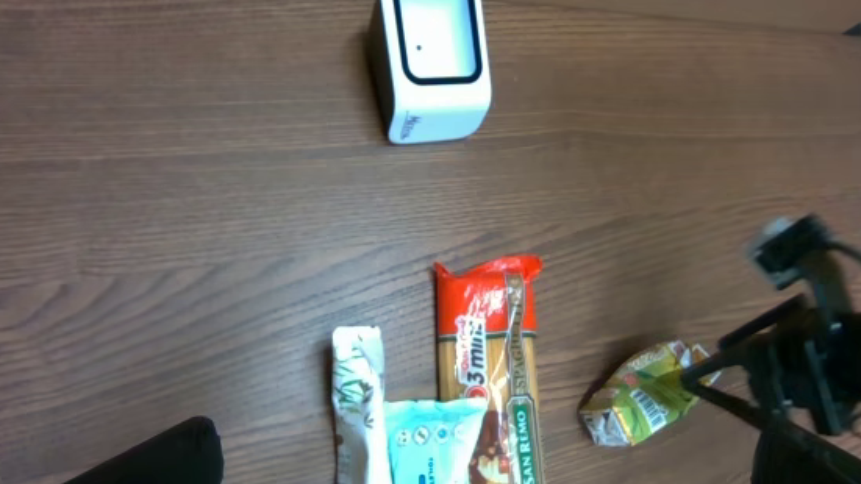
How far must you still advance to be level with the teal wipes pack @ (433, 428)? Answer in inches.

~8.4 inches

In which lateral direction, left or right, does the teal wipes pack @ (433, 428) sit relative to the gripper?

left

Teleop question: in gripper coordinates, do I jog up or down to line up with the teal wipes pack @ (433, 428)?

down

